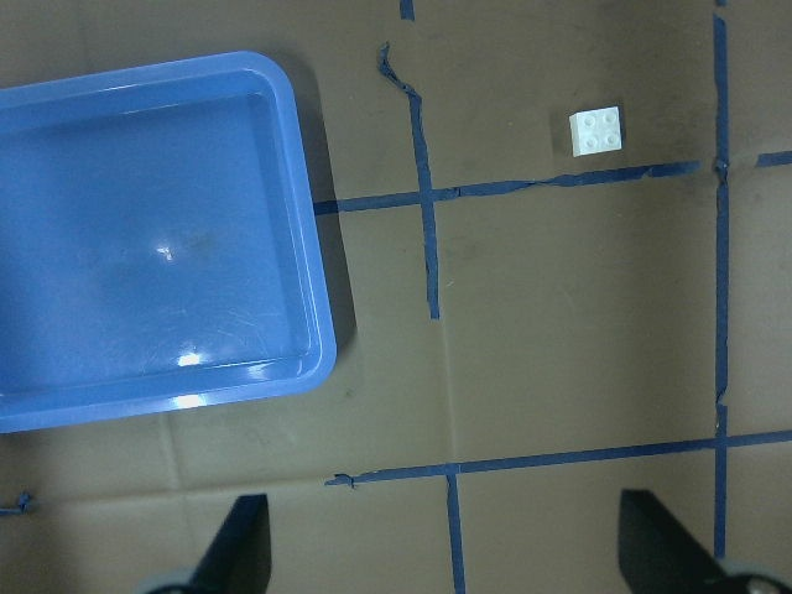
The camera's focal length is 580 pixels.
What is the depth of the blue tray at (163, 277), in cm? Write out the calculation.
True size: about 26.3 cm
Edge pixels: (124, 70), (170, 408)
Size in pixels = sqrt((170 - 124)^2 + (408 - 70)^2) = 341 px
Distance = focal length * true size / size in pixels = 580 * 26.3 / 341 = 44.7 cm
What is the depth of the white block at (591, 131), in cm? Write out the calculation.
True size: about 3.4 cm
Edge pixels: (572, 135), (619, 127)
Size in pixels = sqrt((619 - 572)^2 + (135 - 127)^2) = 48 px
Distance = focal length * true size / size in pixels = 580 * 3.4 / 48 = 41.1 cm
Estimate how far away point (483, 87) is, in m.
0.448
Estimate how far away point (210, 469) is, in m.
0.513
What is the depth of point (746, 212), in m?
0.464
